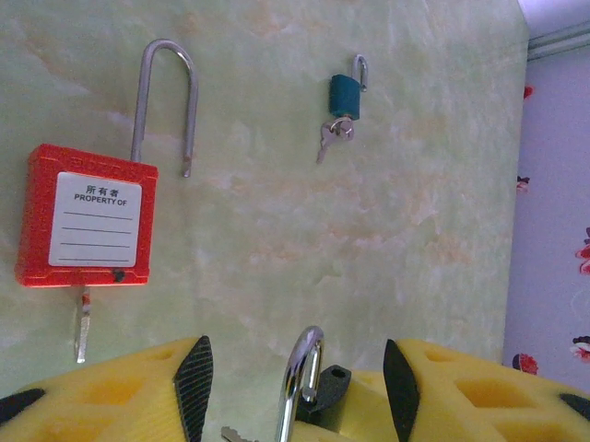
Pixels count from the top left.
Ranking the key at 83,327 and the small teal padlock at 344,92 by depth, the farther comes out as the small teal padlock.
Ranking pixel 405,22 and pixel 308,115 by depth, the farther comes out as pixel 405,22.
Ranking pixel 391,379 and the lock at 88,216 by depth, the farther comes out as the lock at 88,216.
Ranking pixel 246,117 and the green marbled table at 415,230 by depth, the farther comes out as the green marbled table at 415,230.
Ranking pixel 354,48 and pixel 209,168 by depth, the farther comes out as pixel 354,48.
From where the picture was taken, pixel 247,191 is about 19.4 centimeters away.
